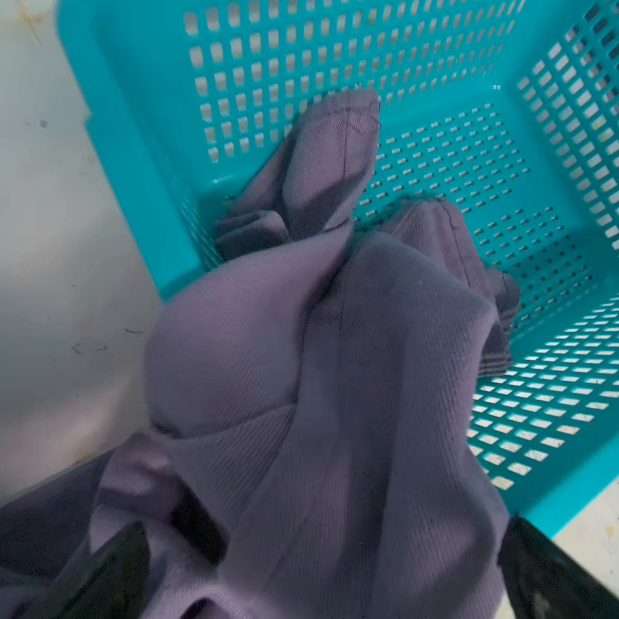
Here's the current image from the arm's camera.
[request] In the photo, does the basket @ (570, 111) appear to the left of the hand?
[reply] Nope
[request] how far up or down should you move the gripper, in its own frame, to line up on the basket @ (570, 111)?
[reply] 9 centimetres up.
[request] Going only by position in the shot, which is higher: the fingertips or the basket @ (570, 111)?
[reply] The basket @ (570, 111).
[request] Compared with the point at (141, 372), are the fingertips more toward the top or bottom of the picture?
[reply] Bottom.
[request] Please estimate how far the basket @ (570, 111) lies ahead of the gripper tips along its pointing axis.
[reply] 26 centimetres forward.
